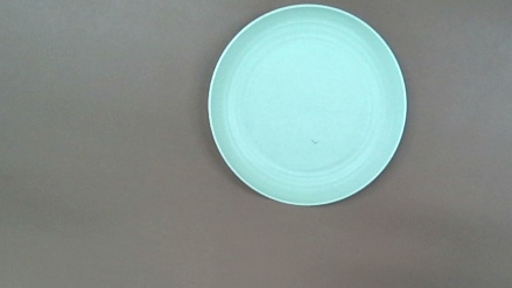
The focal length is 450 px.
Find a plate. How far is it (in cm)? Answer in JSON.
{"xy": [307, 104], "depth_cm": 52.4}
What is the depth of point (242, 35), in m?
0.495
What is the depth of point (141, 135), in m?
0.538
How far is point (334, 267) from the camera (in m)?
0.576
